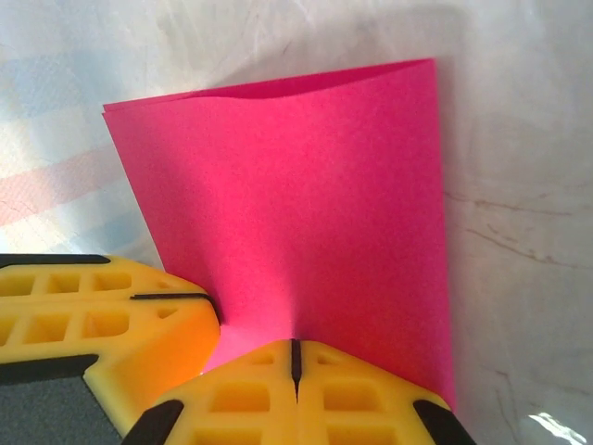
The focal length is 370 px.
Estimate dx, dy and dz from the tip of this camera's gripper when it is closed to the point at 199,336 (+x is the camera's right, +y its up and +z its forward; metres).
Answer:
(-0.028, 0.003, 0.010)

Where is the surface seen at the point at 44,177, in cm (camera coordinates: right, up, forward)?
(-10.6, 2.0, 15.4)

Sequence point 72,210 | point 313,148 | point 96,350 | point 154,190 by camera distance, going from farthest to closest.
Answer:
point 72,210, point 154,190, point 96,350, point 313,148

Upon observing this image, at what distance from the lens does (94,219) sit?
0.140 m

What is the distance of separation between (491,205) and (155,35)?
0.232ft

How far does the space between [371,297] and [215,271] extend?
0.048 metres

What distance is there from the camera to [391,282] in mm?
62

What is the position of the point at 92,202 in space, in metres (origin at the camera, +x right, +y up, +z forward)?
(-0.074, 0.008, 0.134)

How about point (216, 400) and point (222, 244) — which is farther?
point (222, 244)

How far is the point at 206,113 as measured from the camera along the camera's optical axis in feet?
0.241

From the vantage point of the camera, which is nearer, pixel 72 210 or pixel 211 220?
pixel 211 220

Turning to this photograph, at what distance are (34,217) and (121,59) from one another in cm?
14.9

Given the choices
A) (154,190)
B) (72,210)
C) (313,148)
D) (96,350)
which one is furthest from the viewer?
(72,210)

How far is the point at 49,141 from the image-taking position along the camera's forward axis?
0.437ft

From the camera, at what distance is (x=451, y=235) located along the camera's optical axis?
0.055 metres

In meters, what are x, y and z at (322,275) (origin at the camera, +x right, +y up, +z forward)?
(0.006, -0.010, 0.072)

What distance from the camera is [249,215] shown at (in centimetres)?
7.9

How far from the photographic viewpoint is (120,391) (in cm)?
8.0

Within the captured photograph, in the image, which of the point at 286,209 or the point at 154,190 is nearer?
the point at 286,209

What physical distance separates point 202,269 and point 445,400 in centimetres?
6.9

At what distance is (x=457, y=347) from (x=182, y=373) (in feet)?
0.229

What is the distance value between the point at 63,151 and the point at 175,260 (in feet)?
0.200

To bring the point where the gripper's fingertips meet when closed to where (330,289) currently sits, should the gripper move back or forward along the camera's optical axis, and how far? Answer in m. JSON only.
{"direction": "back", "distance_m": 0.020}

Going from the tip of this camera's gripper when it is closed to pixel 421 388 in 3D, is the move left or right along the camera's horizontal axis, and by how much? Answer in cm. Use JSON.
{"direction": "right", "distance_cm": 2.2}

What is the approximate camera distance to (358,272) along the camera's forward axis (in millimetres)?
66

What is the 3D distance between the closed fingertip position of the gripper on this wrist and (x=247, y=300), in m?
0.020

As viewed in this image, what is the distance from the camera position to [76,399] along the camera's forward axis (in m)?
0.076
